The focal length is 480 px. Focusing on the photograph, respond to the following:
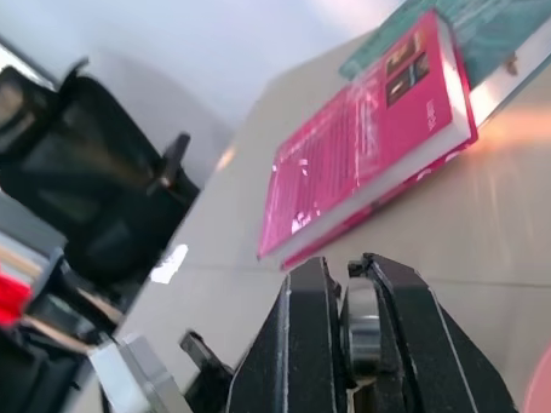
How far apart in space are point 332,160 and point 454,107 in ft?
0.439

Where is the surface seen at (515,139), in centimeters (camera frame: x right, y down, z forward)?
(18.1, -5.0, 35.5)

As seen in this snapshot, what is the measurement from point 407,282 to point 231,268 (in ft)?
1.636

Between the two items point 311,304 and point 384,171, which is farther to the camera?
point 384,171

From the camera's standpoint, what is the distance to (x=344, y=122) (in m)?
0.455

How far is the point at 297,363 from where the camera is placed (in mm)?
64

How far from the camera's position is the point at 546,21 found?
1.188ft

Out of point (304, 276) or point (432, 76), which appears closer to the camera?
point (304, 276)

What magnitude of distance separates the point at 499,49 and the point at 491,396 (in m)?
0.390

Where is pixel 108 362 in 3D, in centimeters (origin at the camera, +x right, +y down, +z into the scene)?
(-8.1, 7.6, 22.9)

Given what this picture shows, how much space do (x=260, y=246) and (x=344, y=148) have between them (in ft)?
0.432

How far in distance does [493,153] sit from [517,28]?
4.24 inches

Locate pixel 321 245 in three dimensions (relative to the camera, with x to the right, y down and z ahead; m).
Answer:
(0.044, 0.037, 0.447)

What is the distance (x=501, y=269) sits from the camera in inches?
11.60

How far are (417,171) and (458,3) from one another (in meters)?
0.227

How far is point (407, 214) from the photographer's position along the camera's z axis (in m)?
0.395

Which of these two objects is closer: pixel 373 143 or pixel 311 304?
pixel 311 304

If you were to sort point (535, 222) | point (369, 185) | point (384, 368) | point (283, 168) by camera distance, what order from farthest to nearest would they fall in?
1. point (283, 168)
2. point (369, 185)
3. point (535, 222)
4. point (384, 368)

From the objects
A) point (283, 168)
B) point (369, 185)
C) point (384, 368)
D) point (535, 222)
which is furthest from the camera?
point (283, 168)

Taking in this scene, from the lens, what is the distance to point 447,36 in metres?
0.397

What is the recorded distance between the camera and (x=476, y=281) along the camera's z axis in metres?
0.304

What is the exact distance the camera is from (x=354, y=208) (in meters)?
0.399

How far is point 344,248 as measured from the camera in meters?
0.428
